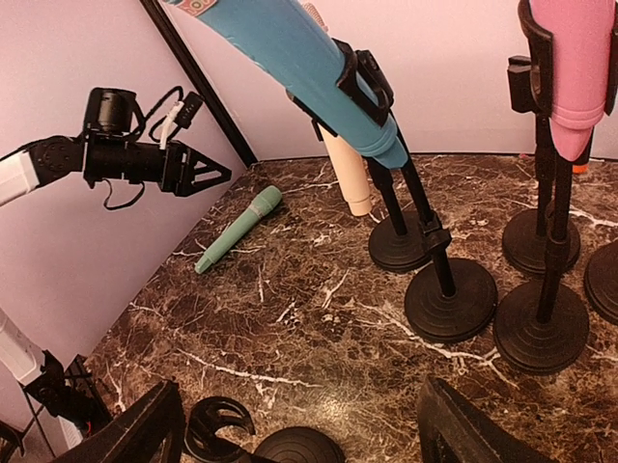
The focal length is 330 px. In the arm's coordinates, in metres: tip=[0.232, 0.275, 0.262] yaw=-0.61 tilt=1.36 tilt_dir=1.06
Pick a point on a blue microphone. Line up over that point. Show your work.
Blue microphone: at (275, 33)
Where the gripper would land: below the picture
Gap right in the picture ≈ 0.027 m
Gap up in the picture ≈ 0.098 m
Picture right, in the arm's axes = (cos(yaw), sin(yaw)) = (cos(-0.61), sin(-0.61)) = (0.820, -0.573)
Picture up, in the arm's axes = (-sin(yaw), cos(yaw)) = (0.573, 0.820)
Move = gap right × picture right + gap up × picture up = 0.027 × (0.820, -0.573) + 0.098 × (0.573, 0.820) = (0.078, 0.065) m
Goal = tip + move = (0.232, 0.275) + (0.078, 0.065) = (0.310, 0.340) m
Distance to move = √(0.078² + 0.065²) = 0.102 m
Lined up already (within 0.02 m)? 0.102 ≥ 0.02, so no
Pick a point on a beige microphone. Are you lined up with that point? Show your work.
Beige microphone: at (349, 166)
Where the gripper would land: below the picture
Gap right in the picture ≈ 0.020 m
Gap up in the picture ≈ 0.264 m
Picture right, in the arm's axes = (cos(yaw), sin(yaw)) = (cos(-0.61), sin(-0.61)) = (0.820, -0.573)
Picture up, in the arm's axes = (-sin(yaw), cos(yaw)) = (0.573, 0.820)
Move = gap right × picture right + gap up × picture up = 0.020 × (0.820, -0.573) + 0.264 × (0.573, 0.820) = (0.168, 0.205) m
Goal = tip + move = (0.232, 0.275) + (0.168, 0.205) = (0.400, 0.480) m
Distance to move = √(0.168² + 0.205²) = 0.265 m
Lined up (within 0.02 m)? 0.265 ≥ 0.02, so no
